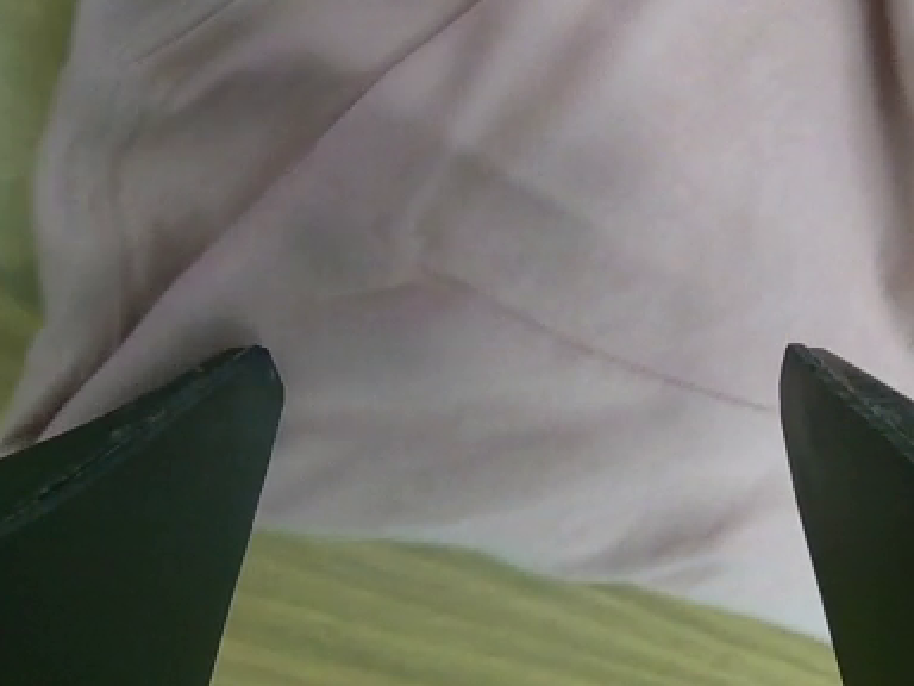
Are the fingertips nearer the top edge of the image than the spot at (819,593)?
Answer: Yes
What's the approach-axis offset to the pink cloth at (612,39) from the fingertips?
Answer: 5.4cm
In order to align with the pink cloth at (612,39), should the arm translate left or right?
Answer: Right
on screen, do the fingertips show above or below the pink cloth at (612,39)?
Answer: Below
